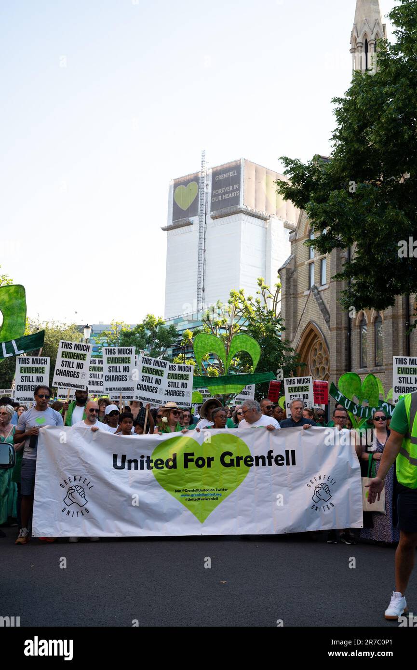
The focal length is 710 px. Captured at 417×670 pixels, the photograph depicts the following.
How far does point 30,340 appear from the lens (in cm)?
1155

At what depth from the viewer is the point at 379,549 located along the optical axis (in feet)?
29.0

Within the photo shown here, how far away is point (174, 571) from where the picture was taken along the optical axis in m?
7.08

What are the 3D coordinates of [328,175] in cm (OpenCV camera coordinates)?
(328, -438, 1958)

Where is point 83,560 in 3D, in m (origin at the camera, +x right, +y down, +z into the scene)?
(-1.34, 2.43, 7.68)

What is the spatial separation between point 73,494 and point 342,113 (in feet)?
45.7

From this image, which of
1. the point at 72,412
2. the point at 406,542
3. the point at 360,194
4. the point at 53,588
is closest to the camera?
the point at 406,542

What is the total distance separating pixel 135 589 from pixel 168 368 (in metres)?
7.40

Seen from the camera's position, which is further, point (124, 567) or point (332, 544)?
point (332, 544)

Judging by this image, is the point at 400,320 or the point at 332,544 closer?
the point at 332,544

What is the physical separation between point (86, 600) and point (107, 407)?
6783 millimetres

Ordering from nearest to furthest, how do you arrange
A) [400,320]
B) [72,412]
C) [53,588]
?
1. [53,588]
2. [72,412]
3. [400,320]

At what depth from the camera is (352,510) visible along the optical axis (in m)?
9.48

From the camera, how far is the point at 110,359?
13445 mm

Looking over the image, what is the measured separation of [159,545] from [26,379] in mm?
5758

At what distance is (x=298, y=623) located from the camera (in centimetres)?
512

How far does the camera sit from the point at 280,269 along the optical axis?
44.0 meters

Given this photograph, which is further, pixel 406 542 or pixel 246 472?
pixel 246 472

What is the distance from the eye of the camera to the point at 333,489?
955cm

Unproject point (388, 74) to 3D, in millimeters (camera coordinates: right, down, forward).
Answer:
(4506, -6500, 17844)

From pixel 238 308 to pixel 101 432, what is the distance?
1515 inches

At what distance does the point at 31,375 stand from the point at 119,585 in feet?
25.2
